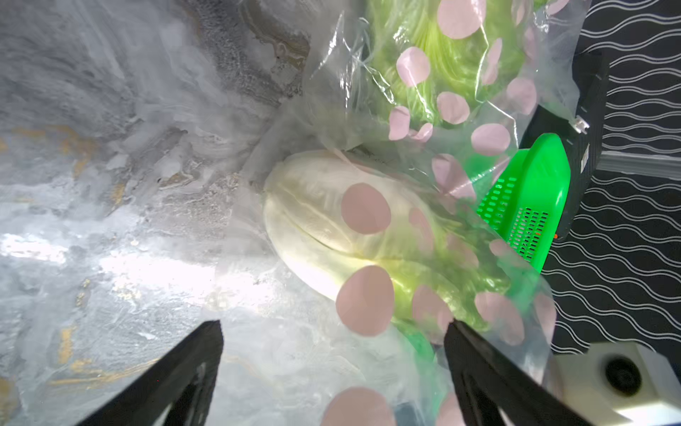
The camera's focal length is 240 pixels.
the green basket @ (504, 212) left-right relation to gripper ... right
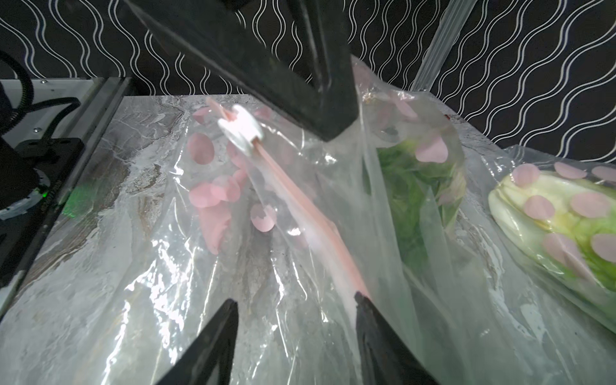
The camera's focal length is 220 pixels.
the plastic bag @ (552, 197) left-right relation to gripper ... right
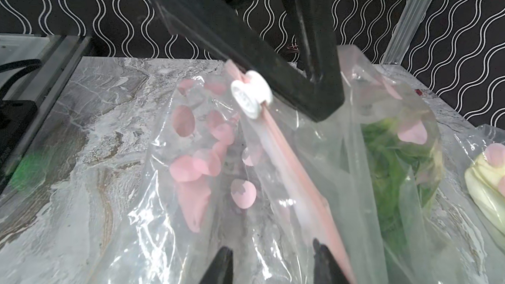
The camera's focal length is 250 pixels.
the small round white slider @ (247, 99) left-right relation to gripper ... left
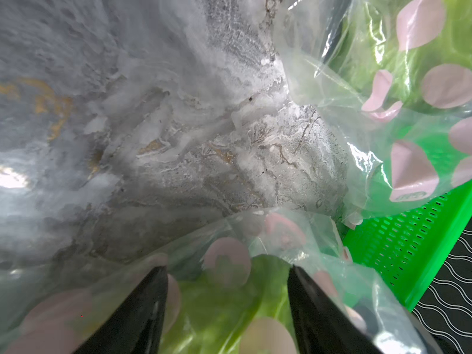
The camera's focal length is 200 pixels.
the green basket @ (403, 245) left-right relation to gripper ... right
